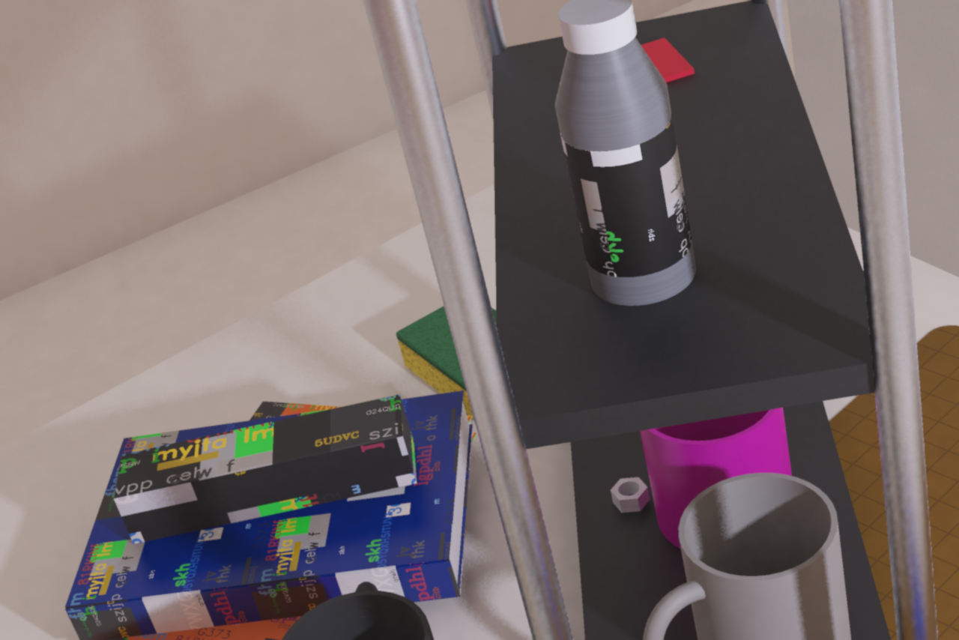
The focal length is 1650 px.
| closest between the bottle at x=622, y=157 and the nut at x=632, y=500 | the bottle |
| distance from camera to the spot at x=858, y=249 | 46.6 inches |
| the spot at x=248, y=409 depth value | 46.3 inches |
| direct distance the box at x=266, y=469–the nut at x=632, y=500 | 8.6 inches |
